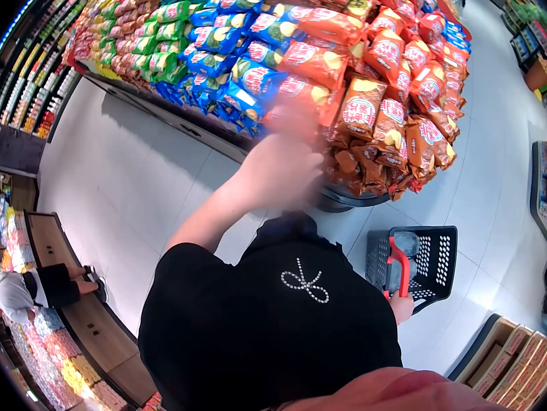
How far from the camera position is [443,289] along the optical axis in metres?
0.769

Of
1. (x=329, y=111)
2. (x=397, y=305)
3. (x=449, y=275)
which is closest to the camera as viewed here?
(x=329, y=111)

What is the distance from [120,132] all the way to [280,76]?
237.6cm

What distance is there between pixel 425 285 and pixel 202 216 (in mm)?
1221

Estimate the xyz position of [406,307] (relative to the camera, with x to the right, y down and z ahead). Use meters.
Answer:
(0.352, 0.278, 0.436)

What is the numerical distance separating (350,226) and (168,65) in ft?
4.273

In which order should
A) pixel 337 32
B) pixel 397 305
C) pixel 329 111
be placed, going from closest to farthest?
pixel 337 32 → pixel 329 111 → pixel 397 305

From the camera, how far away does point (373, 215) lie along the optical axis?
4.345ft

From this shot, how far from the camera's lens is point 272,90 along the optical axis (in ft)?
1.002

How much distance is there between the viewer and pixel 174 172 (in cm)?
158.4

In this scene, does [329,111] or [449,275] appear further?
[449,275]

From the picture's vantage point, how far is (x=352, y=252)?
4.116 feet

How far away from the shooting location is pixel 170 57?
37.4 cm

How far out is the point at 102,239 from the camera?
1.773m

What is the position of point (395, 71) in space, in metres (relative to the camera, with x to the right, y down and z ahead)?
(0.186, -0.207, 0.236)

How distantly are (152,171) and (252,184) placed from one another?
173.8 cm

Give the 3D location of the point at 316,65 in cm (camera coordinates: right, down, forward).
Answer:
(5.8, -19.7, 24.6)

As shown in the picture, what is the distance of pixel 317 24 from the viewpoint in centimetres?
21.6

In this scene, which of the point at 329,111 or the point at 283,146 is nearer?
the point at 283,146

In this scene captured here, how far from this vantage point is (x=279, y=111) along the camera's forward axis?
0.321 meters

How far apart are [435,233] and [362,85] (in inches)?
41.90

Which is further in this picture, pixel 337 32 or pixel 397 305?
pixel 397 305

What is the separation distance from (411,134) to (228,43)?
1.145ft
